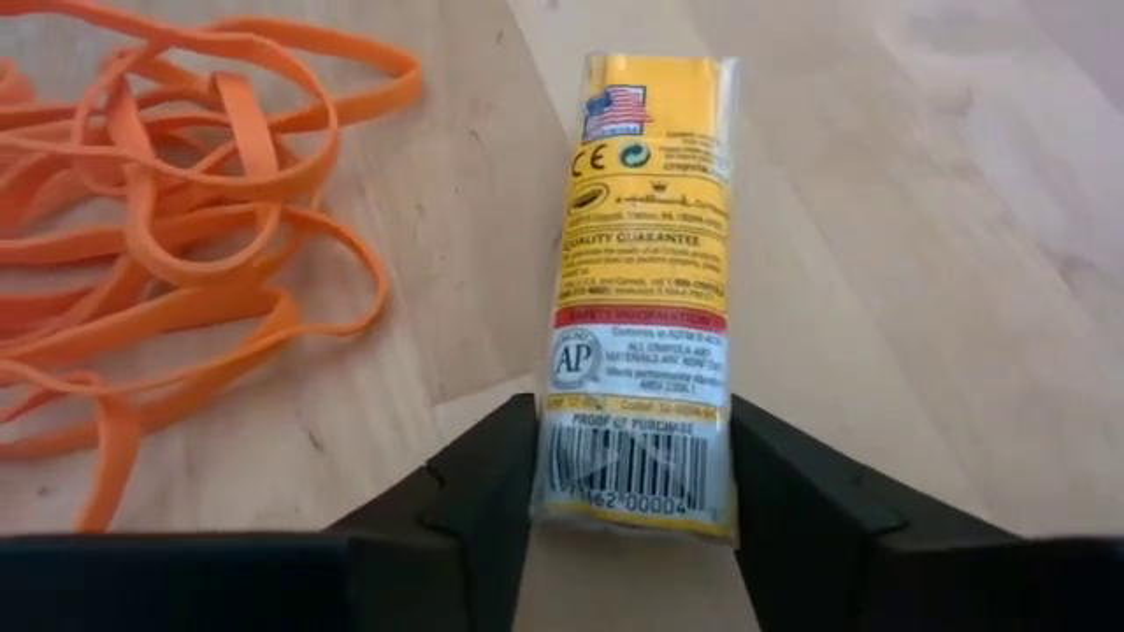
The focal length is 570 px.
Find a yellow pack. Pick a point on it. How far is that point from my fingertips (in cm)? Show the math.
Where the fingertips would meet: at (619, 414), depth ≈ 10.9 cm
Yellow pack: at (641, 280), depth ≈ 9.2 cm
Forward = object depth - fingertip depth = 9.2 - 10.9 = -1.7 cm
Right of the fingertips ≈ 0.2 cm
Down from the fingertips ≈ -2.5 cm
Straight-line distance = √(forward² + right² + down²) = √((-1.7)² + 0.2² + (-2.5)²) = 3.0 cm
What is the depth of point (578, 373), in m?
0.090
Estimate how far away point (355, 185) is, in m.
0.130
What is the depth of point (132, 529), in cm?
10.0
